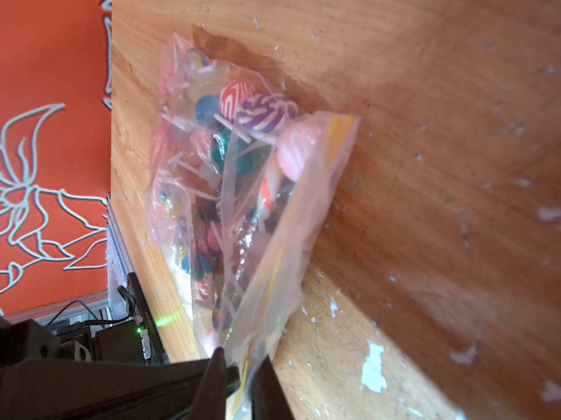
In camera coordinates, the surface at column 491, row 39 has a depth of 3.0 inches.
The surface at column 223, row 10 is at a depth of 6.2 inches.
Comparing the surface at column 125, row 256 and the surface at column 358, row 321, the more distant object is the surface at column 125, row 256.
